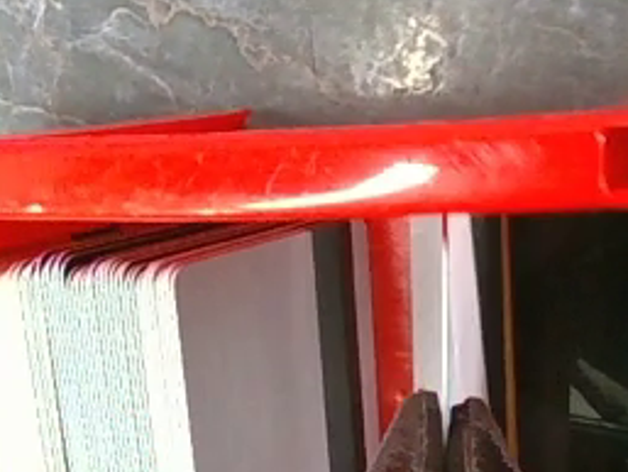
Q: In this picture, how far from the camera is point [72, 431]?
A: 16.5 cm
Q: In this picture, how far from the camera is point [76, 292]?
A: 15.9 cm
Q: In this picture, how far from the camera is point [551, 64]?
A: 17.7 cm
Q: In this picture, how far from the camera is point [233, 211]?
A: 11.8 cm
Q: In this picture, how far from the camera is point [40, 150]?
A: 13.0 cm
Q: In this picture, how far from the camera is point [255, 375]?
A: 17.0 cm
